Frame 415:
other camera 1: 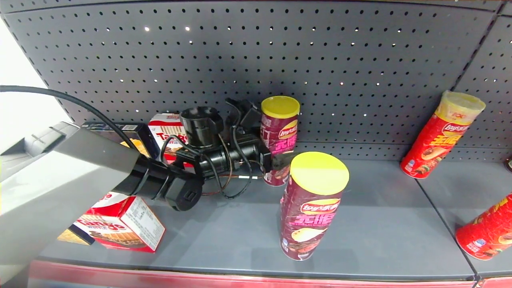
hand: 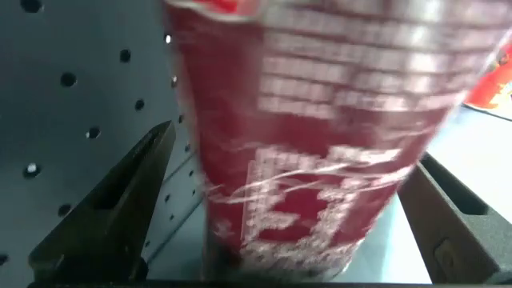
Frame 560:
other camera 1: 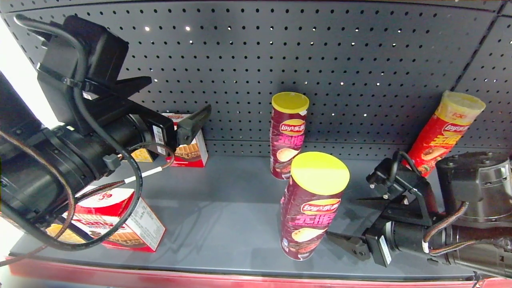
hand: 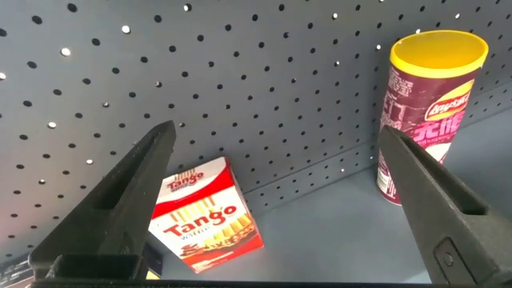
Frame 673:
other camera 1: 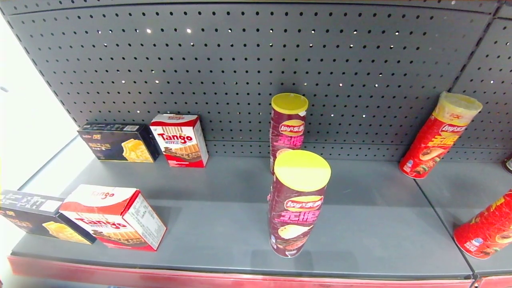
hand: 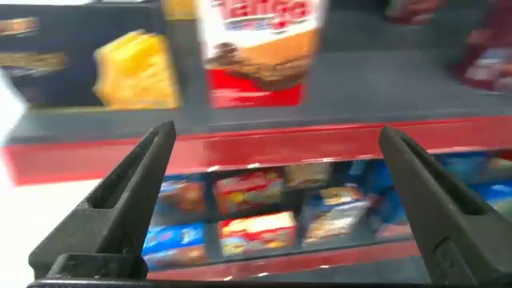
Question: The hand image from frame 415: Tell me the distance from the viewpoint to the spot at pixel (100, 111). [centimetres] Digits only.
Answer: 11.2

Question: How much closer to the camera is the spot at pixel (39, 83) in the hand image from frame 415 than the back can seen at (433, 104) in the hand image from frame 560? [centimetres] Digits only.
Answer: 15.2

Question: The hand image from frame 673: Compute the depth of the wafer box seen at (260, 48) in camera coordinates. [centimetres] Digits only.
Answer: 24.0

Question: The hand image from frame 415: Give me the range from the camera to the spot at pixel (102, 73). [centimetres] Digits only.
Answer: 10.6

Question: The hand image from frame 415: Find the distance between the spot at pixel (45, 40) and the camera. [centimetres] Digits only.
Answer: 8.4

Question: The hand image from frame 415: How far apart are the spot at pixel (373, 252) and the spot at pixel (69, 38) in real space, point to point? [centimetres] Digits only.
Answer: 22.4

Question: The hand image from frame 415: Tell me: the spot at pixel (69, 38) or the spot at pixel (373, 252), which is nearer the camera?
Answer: spot at pixel (69, 38)

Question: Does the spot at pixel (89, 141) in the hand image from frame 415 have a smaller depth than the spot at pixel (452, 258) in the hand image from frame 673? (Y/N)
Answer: N.

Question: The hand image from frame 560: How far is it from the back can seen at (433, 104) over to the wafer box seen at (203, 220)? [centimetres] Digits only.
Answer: 25.3

